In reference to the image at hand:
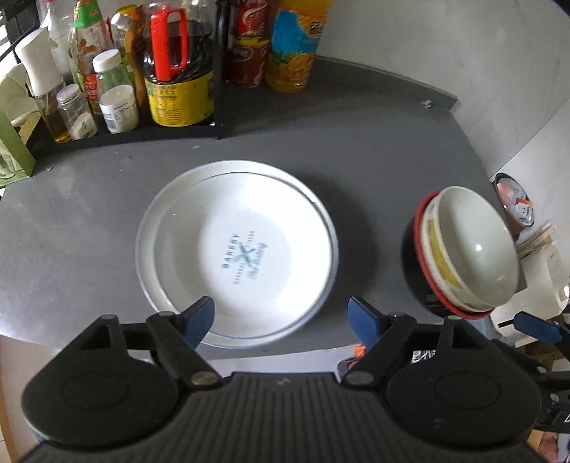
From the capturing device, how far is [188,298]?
245 mm

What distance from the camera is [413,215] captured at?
1.252 feet

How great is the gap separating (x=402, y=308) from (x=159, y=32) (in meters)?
0.451

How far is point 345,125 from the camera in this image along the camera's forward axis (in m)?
0.442

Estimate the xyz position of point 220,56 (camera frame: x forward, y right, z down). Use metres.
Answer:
(0.248, -0.072, -0.209)

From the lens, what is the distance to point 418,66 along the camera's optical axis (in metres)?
0.476

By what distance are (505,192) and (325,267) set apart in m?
0.888

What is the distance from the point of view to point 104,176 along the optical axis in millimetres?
317

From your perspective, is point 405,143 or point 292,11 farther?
point 405,143

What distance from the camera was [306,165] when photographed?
0.383m

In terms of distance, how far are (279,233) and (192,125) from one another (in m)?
0.208

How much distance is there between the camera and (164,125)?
335 millimetres

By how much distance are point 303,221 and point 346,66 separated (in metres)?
0.406

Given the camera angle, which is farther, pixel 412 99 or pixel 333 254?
pixel 412 99

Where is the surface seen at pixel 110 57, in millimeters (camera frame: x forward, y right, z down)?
(229, -226, -235)

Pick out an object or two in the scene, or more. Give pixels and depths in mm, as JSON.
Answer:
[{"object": "grey table", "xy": [71, 228], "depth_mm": 277}]

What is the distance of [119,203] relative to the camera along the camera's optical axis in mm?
305

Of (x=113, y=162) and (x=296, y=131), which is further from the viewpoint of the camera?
(x=296, y=131)
